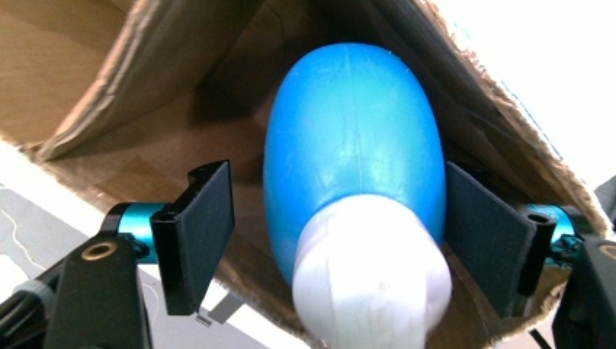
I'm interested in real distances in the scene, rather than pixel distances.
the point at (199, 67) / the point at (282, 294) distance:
4.8 in
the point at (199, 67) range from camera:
6.5 in
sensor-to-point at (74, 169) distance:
3.4 in
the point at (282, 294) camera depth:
4.4 in
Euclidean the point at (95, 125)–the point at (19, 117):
0.9 in
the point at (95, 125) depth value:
3.4 in
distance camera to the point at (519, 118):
3.1 in
